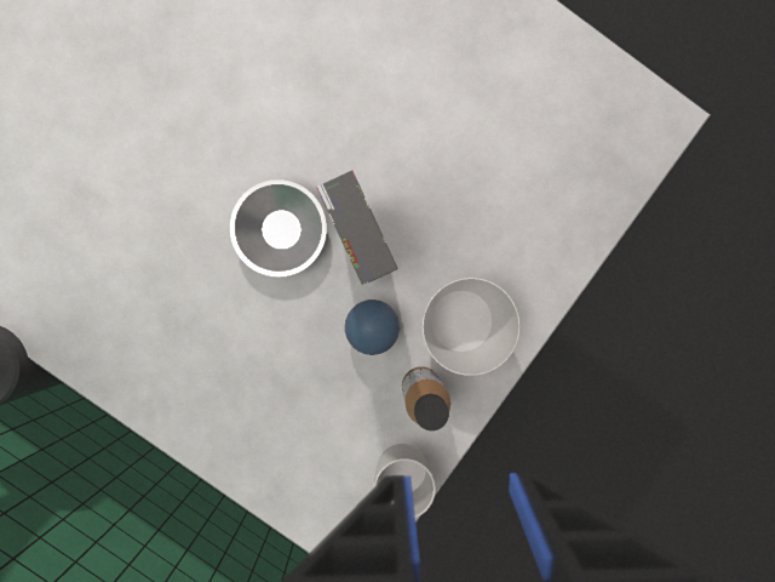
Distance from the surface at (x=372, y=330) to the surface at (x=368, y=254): 7.1 inches
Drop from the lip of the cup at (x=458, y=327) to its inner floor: 2.5 inches
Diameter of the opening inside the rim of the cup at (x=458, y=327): 3.6 inches
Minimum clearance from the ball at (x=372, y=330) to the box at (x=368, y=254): 0.8 inches
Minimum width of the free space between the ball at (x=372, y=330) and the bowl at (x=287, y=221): 2.4 inches
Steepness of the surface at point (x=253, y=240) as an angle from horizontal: 39 degrees
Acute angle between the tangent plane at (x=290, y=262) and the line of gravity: 50 degrees
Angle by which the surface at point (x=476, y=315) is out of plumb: 90 degrees
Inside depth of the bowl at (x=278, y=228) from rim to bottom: 0.8 inches
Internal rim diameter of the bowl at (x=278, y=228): 3.5 inches
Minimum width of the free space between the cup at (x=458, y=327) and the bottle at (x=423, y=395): 0.6 inches
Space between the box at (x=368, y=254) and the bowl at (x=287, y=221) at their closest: 0.5 inches
